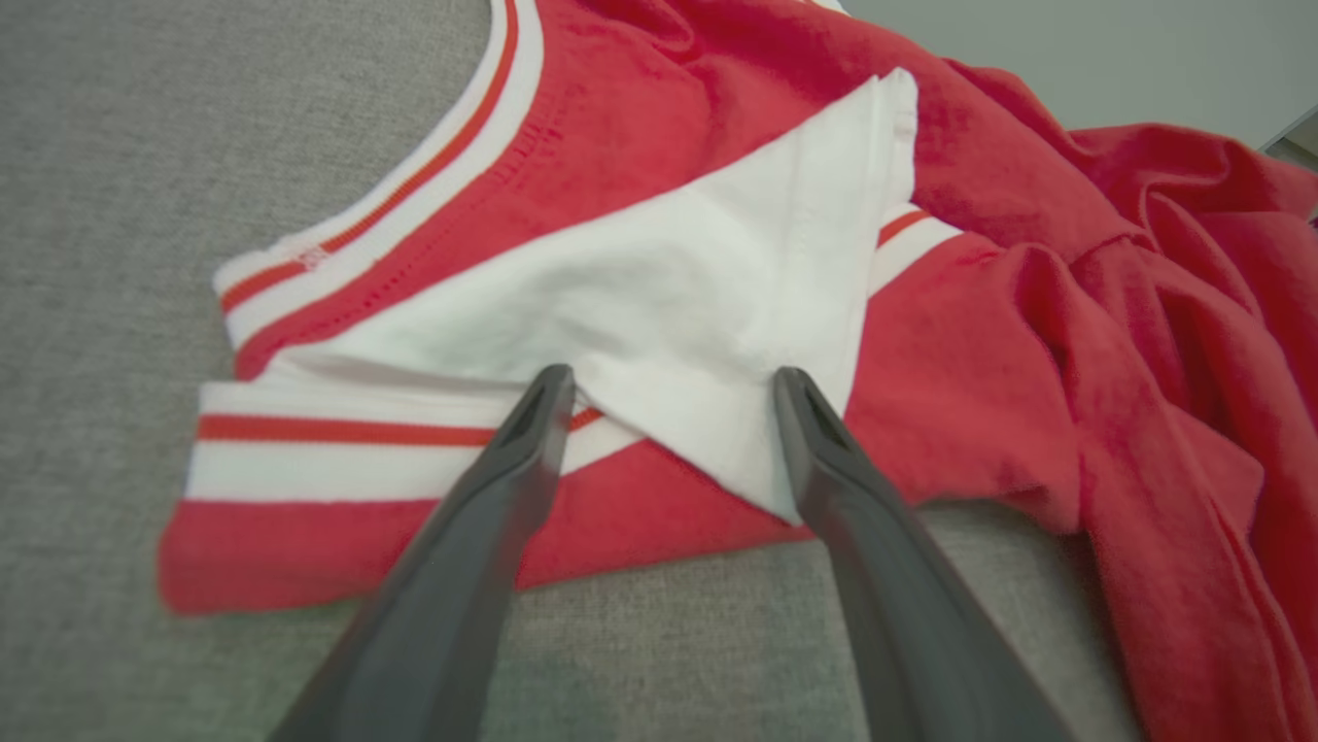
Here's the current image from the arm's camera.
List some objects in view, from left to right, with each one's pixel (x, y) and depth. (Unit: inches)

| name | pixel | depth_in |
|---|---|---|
| white cloth | [674, 314] | 4.0 |
| red striped garment | [1109, 335] | 4.5 |

